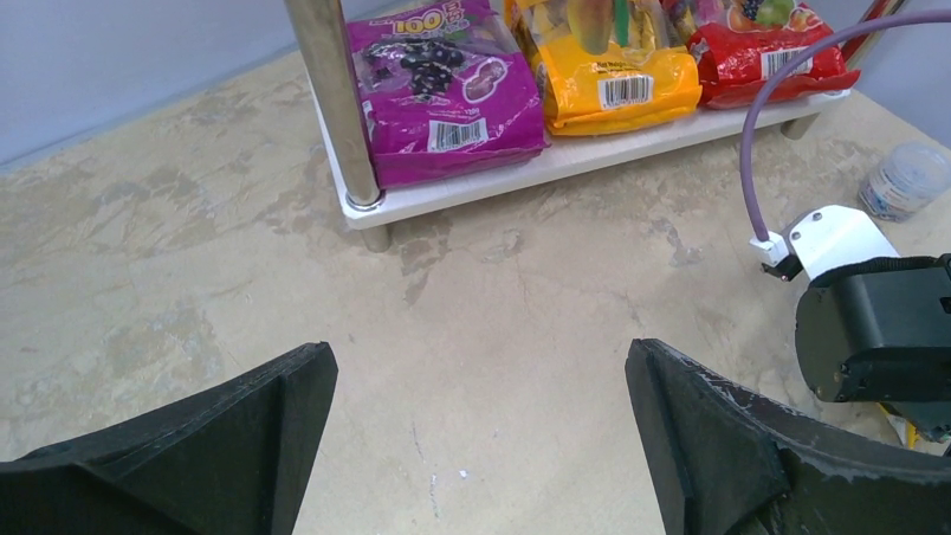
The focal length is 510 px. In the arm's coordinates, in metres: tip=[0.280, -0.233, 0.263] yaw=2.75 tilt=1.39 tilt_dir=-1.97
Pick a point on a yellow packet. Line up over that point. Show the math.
Yellow packet: at (618, 82)
Spot straight below the gripper: (477, 488)
Error right in the picture ≈ 0.099 m
Error up in the picture ≈ 0.271 m
Picture right, in the arm's axes = (cos(yaw), sin(yaw)) = (cos(2.75), sin(2.75)) = (-0.924, 0.382)
Picture up, in the arm's axes = (-sin(yaw), cos(yaw)) = (-0.382, -0.924)
Move = error right × picture right + error up × picture up = 0.099 × (-0.924, 0.382) + 0.271 × (-0.382, -0.924) = (-0.195, -0.213) m
Target = tip + move = (0.280, -0.233) + (-0.195, -0.213) = (0.085, -0.446) m
Distance to move = √((-0.195)² + (-0.213)²) = 0.289 m
Already lined up (within 0.02 m)? 0.289 ≥ 0.02, so no
